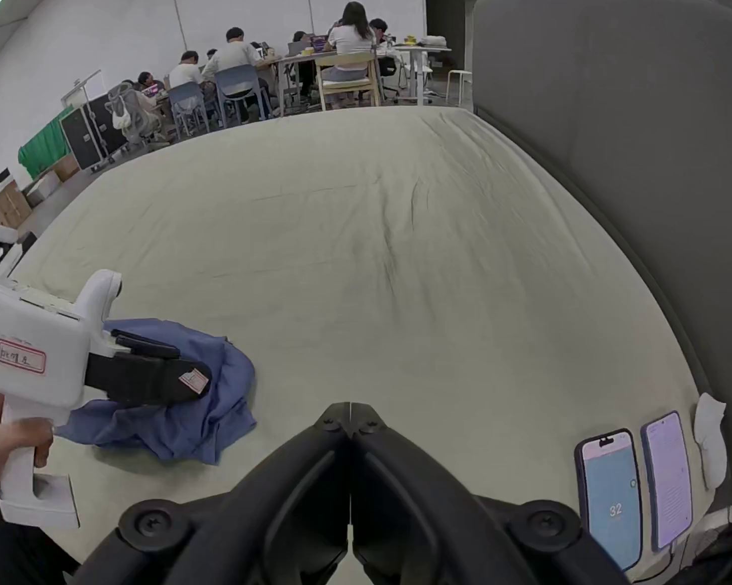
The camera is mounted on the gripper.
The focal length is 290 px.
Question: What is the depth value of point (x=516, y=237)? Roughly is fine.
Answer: 0.43 m.

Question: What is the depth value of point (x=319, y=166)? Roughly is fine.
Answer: 0.64 m.

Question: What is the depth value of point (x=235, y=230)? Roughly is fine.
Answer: 0.48 m.

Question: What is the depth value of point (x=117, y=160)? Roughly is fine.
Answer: 3.48 m.

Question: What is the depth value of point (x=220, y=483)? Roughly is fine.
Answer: 0.21 m.

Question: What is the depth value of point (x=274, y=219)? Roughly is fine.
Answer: 0.50 m.

